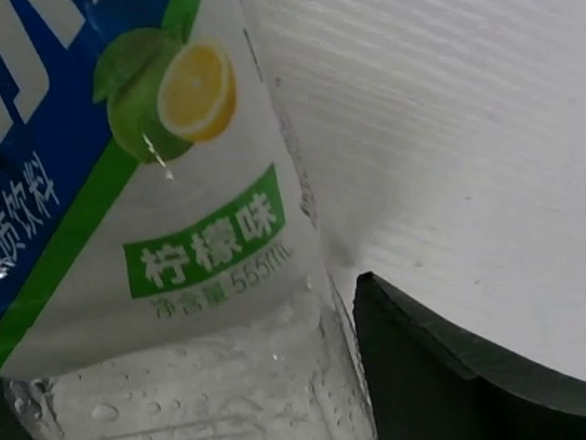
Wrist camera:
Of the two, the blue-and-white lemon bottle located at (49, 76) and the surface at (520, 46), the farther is the surface at (520, 46).
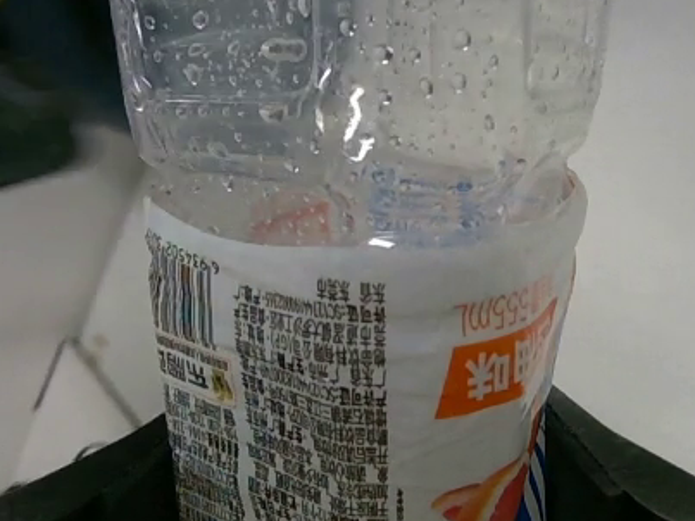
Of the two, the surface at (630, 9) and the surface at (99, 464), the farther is the surface at (630, 9).
